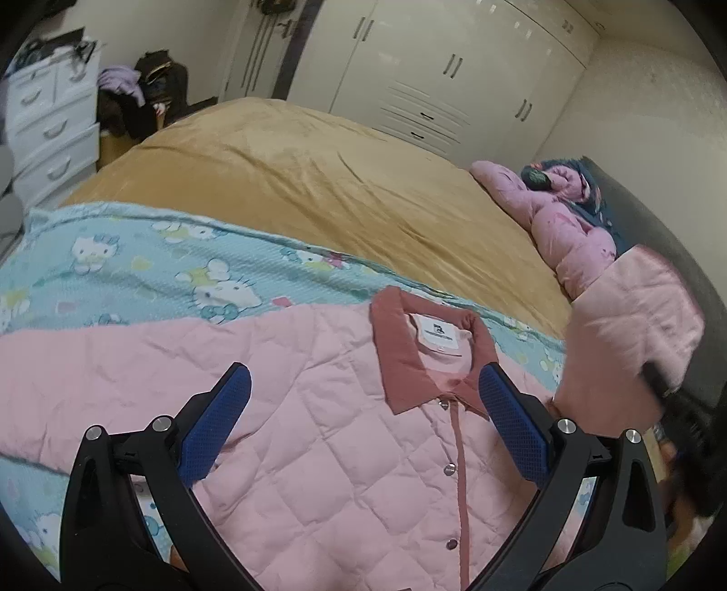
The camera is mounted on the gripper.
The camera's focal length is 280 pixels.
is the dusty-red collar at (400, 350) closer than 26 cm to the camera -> No
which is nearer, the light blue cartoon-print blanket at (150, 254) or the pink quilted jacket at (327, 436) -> The pink quilted jacket
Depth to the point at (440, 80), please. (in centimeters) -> 181.6 cm
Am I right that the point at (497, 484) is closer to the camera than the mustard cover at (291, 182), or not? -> Yes
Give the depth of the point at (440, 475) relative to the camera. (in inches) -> 10.7 in
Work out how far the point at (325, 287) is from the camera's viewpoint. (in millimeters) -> 430 mm
